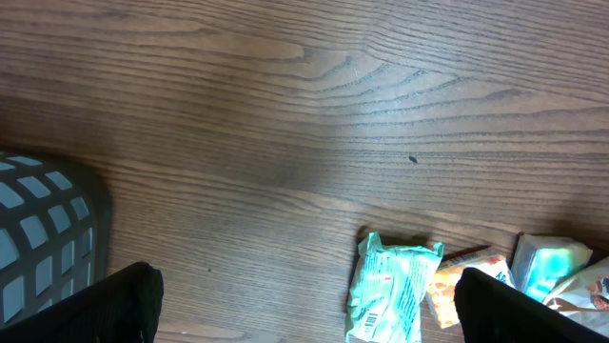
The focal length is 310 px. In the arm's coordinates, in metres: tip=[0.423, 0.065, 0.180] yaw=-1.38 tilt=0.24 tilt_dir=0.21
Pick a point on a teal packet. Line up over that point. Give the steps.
Teal packet: at (396, 268)
Going straight down, the gripper lands at: (305, 166)
Gap right in the picture ≈ 0.080 m
Gap up in the picture ≈ -0.084 m
Picture right, in the arm's axes = (cos(yaw), sin(yaw)) = (cos(-1.38), sin(-1.38)) = (0.190, -0.982)
Picture up, in the arm's axes = (-sin(yaw), cos(yaw)) = (0.982, 0.190)
Move = gap right · picture right + gap up · picture up = 0.080 · (0.190, -0.982) + (-0.084) · (0.982, 0.190) = (-0.067, -0.095) m
Target = tip + move = (0.423, 0.065) + (-0.067, -0.095) = (0.356, -0.030) m
Distance to move = √((-0.067)² + (-0.095)²) = 0.116 m
Lined up before the move (within 0.02 m)? 0.116 ≥ 0.02, so no
